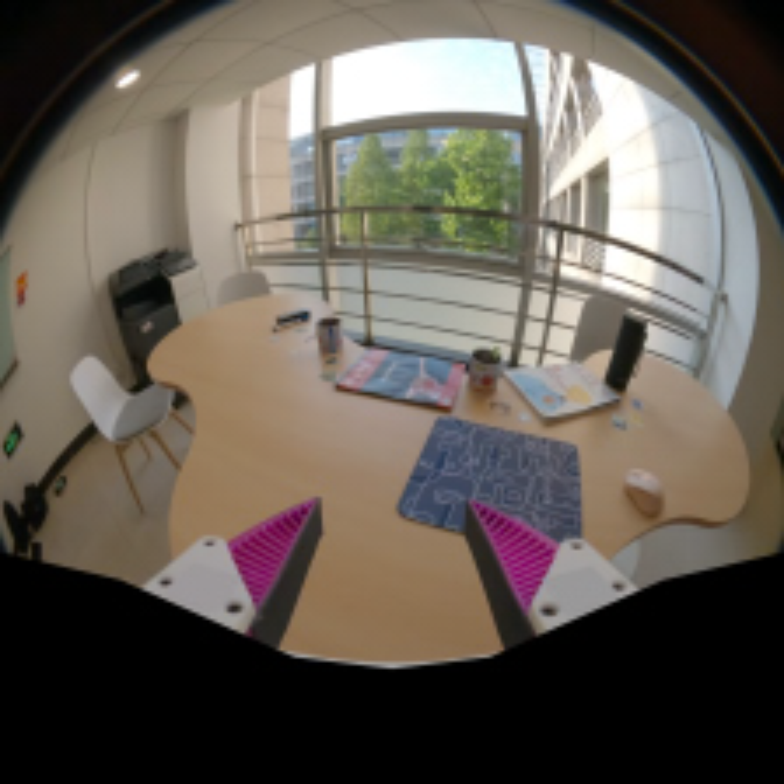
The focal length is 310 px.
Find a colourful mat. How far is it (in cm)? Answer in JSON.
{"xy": [397, 376], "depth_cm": 75.5}
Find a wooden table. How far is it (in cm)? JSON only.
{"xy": [246, 439], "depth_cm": 57.8}
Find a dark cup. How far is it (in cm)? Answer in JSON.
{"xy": [484, 365], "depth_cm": 65.1}
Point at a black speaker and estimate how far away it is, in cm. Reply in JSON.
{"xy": [624, 351], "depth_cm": 64.6}
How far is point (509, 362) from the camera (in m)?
2.053
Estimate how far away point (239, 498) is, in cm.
45.5
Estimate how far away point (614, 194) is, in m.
1.244
